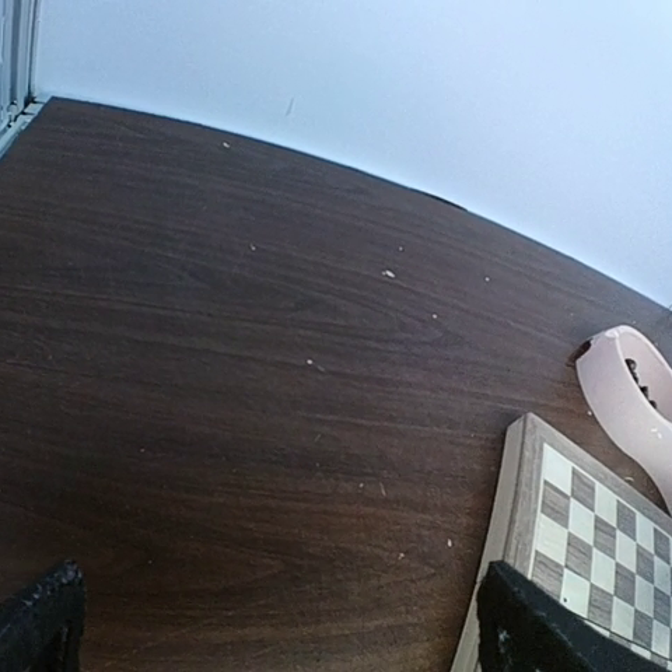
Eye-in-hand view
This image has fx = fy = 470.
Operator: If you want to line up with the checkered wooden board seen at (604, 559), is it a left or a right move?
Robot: right
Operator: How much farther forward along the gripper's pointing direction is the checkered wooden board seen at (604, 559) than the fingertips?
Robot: 4.7 inches
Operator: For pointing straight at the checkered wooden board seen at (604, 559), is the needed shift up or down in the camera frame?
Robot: down
